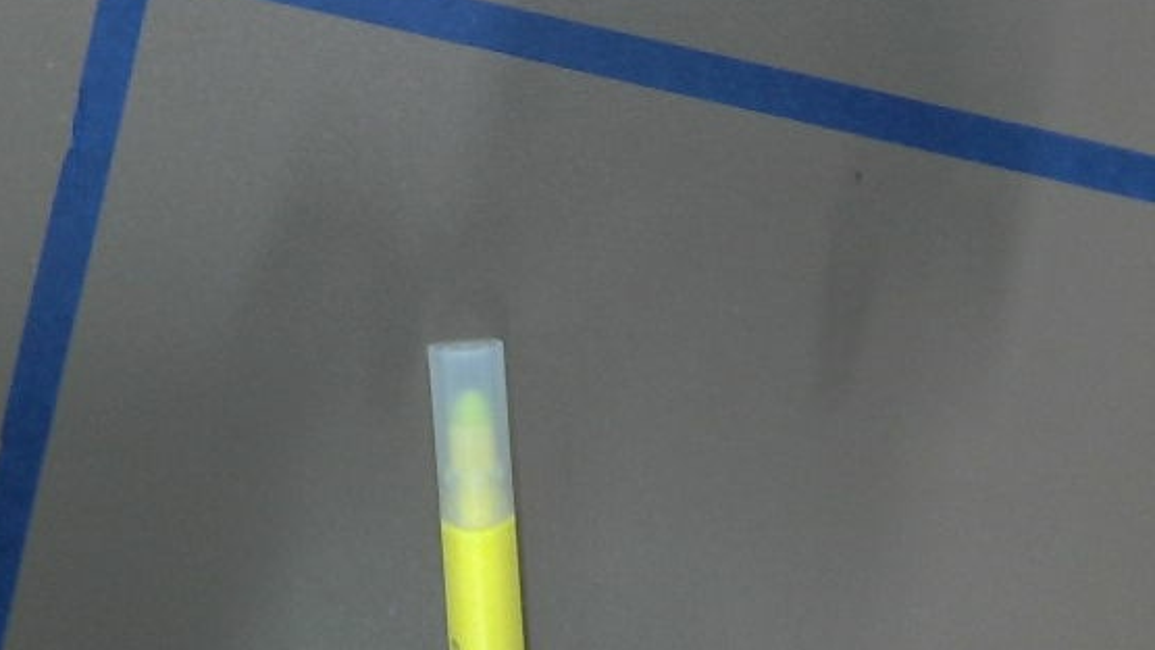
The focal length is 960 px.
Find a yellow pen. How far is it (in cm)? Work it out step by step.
Location: (481, 582)
Edge pixels: (442, 524), (515, 519)
Apparent span = √((515 - 442)² + (524 - 519)²) = 73 px
True span ≈ 1.5 cm
Distance from the camera = focal length × true span / apparent span = 960 × 1.5 / 73 = 19.7 cm
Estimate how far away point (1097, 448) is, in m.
0.210
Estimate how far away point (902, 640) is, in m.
0.210
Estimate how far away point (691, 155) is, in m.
0.206
